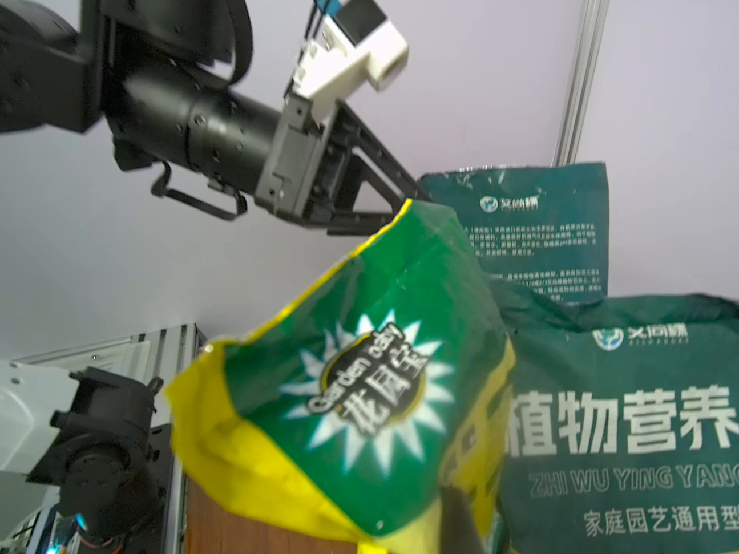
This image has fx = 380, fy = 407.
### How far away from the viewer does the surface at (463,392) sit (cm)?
The surface at (463,392) lies at roughly 9.1 cm from the camera.

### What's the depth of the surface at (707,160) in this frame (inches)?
Along the camera's viewing axis, the surface at (707,160) is 19.1 in out.

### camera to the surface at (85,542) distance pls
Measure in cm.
The distance from the camera to the surface at (85,542) is 40.0 cm.

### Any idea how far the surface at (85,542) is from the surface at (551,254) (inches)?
distance from the surface at (85,542) to the surface at (551,254) is roughly 21.1 in

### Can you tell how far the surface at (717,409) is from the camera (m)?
The camera sees the surface at (717,409) at a depth of 0.195 m.

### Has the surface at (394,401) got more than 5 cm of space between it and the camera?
Yes.

